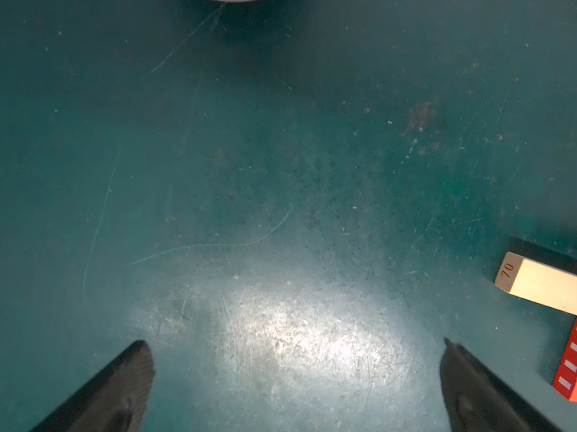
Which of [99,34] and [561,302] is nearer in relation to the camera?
[99,34]

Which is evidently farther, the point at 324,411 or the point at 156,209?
the point at 324,411

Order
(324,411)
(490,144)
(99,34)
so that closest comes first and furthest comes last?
(99,34)
(490,144)
(324,411)

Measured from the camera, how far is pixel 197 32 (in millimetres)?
163

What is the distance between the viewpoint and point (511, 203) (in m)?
0.20

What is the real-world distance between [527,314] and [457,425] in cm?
17.6

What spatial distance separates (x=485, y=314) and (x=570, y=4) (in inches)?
7.71

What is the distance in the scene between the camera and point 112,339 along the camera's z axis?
0.20m

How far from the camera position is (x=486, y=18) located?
17.1cm

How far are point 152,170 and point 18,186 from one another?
0.07 metres

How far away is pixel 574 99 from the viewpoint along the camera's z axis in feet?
0.60

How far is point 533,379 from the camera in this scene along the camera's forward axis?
224 mm

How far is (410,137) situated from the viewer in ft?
0.60

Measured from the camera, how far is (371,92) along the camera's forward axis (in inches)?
6.90

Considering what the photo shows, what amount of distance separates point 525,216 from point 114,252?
26.9cm

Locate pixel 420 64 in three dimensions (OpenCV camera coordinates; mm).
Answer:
(81, -87, 174)

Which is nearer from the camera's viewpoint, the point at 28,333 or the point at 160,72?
the point at 160,72

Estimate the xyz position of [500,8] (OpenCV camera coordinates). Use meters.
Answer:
(0.130, -0.119, 0.170)

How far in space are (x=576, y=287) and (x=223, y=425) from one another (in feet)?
0.84

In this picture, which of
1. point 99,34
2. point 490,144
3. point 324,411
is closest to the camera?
point 99,34

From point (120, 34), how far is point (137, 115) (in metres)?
0.04

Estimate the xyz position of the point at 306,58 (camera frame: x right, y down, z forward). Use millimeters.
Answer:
(11, -87, 169)

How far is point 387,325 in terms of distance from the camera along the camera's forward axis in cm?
20.8
